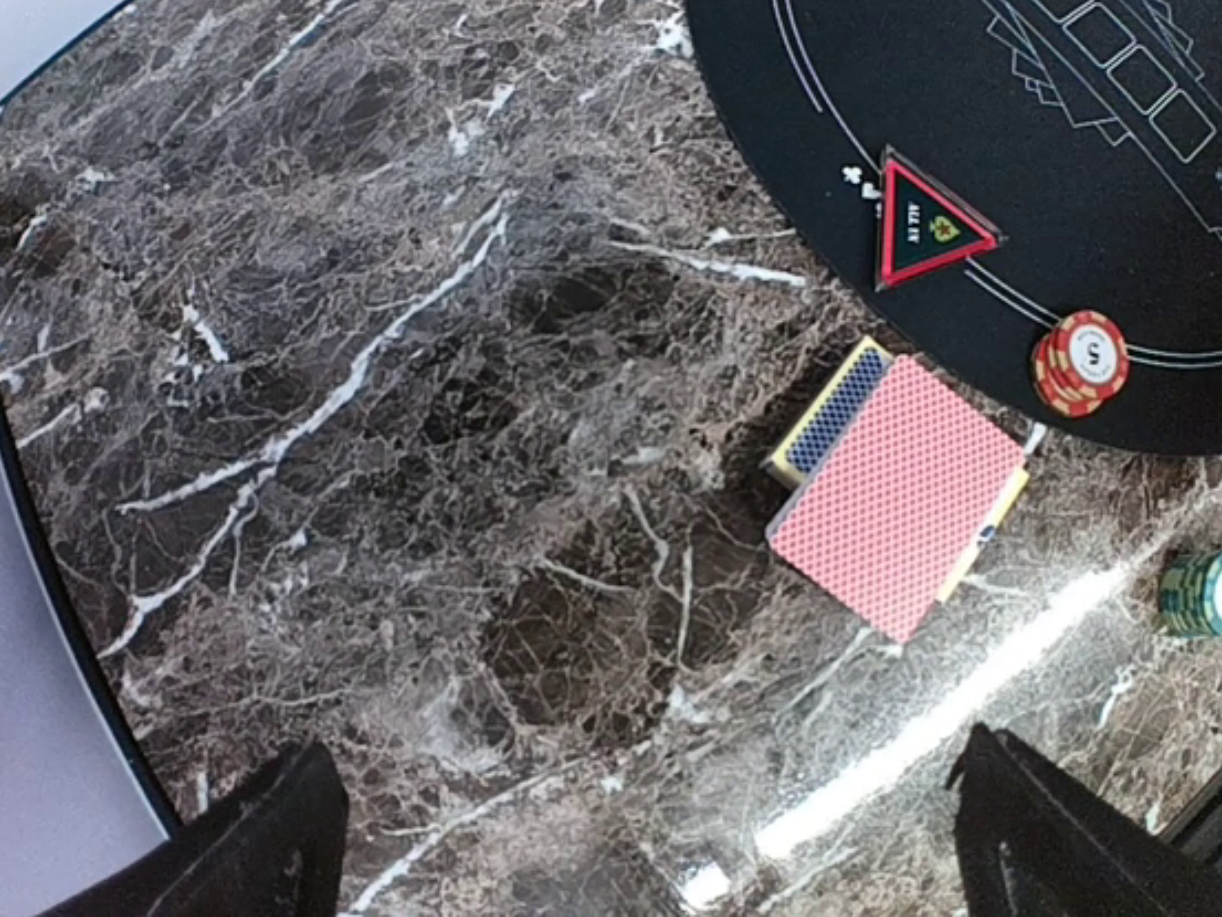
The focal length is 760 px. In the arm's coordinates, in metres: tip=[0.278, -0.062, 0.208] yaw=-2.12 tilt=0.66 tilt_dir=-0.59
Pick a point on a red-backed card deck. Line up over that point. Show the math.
Red-backed card deck: pixel (876, 529)
Spot straight below the gripper: (633, 651)
Gap right in the image ~ 0.087 m
Gap up in the image ~ 0.043 m
Image right, in the arm's axes = (cos(yaw), sin(yaw)) = (cos(-2.12), sin(-2.12)) = (-0.522, -0.853)
Image up, in the arm's axes = (-sin(yaw), cos(yaw)) = (0.853, -0.522)
Move = gap right * image right + gap up * image up = 0.087 * (-0.522, -0.853) + 0.043 * (0.853, -0.522) = (-0.009, -0.097) m
Goal = tip + move = (0.278, -0.062) + (-0.009, -0.097) = (0.269, -0.159) m
Distance to move = sqrt((-0.009)**2 + (-0.097)**2) = 0.097 m
Lined up to begin with (within 0.02 m)? 0.097 >= 0.02, so no
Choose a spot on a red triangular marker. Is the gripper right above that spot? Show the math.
Red triangular marker: pixel (933, 230)
Spot straight below the gripper: (633, 651)
Gap right in the image ~ 0.137 m
Gap up in the image ~ 0.172 m
Image right, in the arm's axes = (cos(yaw), sin(yaw)) = (cos(-2.12), sin(-2.12)) = (-0.522, -0.853)
Image up, in the arm's axes = (-sin(yaw), cos(yaw)) = (0.853, -0.522)
Move = gap right * image right + gap up * image up = 0.137 * (-0.522, -0.853) + 0.172 * (0.853, -0.522) = (0.075, -0.207) m
Goal = tip + move = (0.278, -0.062) + (0.075, -0.207) = (0.353, -0.269) m
Distance to move = sqrt(0.075**2 + (-0.207)**2) = 0.220 m
Lined up (within 0.02 m)? 0.220 >= 0.02, so no
